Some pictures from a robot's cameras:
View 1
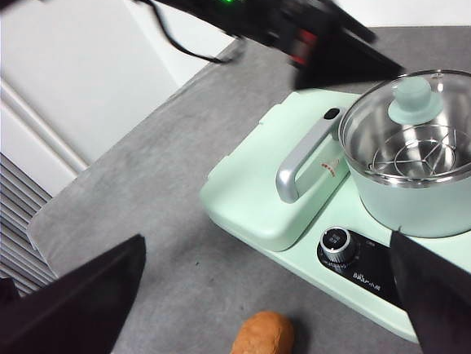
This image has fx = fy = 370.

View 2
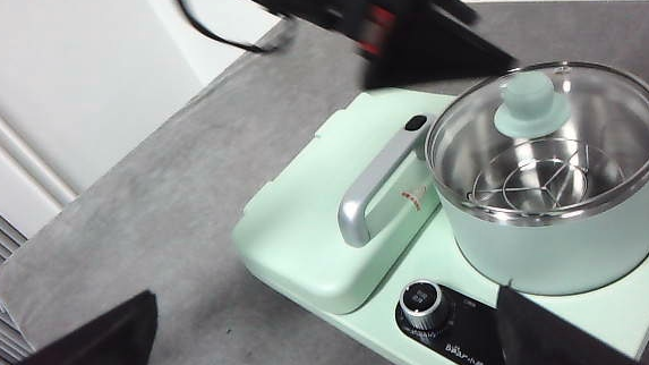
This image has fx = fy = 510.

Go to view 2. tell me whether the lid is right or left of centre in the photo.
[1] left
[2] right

2

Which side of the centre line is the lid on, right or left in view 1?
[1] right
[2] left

1

